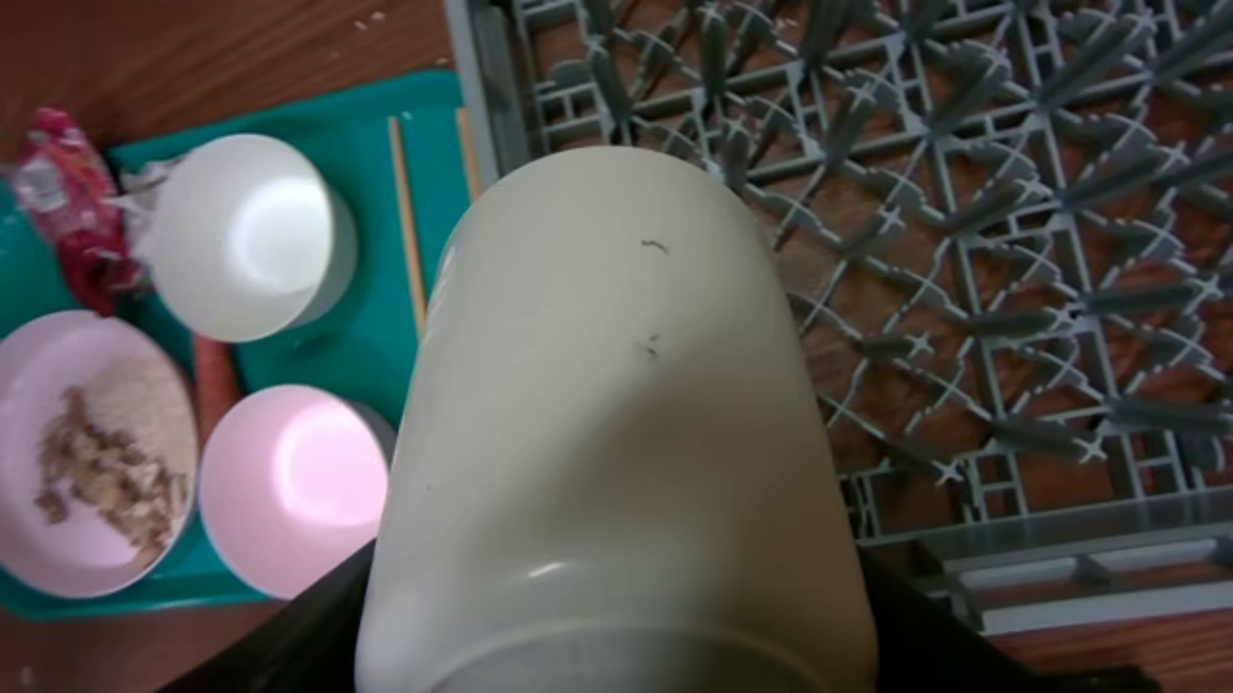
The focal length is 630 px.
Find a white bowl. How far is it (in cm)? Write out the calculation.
Location: (255, 230)
Opposite edges: (214, 140), (280, 329)
Apparent size = sqrt((280 - 214)^2 + (329 - 140)^2) = 200 px
Physical size ≈ 11.6 cm
Distance = focal length * physical size / apparent size = 630 * 11.6 / 200 = 36.5 cm
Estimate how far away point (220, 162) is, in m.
0.360
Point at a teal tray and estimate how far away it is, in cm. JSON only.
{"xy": [343, 355], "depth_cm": 39.3}
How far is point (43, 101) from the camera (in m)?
0.445
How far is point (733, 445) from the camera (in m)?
0.069
